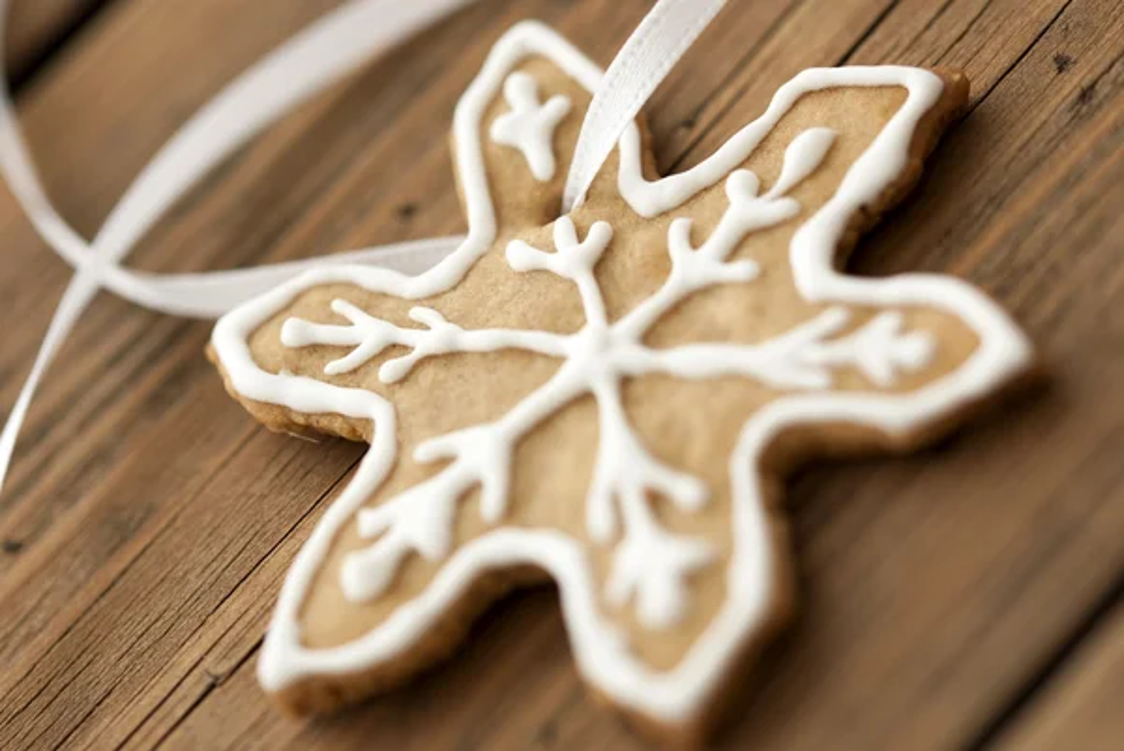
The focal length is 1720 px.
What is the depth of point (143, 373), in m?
0.200
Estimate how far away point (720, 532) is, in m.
0.149
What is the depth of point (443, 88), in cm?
20.7
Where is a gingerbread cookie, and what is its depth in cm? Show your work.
Pixel: (611, 384)
Edge pixels: (263, 654), (965, 98)
Size in the image = sqrt((965 - 263)**2 + (654 - 98)**2) = 896 px
Real size ~ 8.3 cm
Distance = focal length * real size / size in the image = 1720 * 8.3 / 896 = 15.9 cm
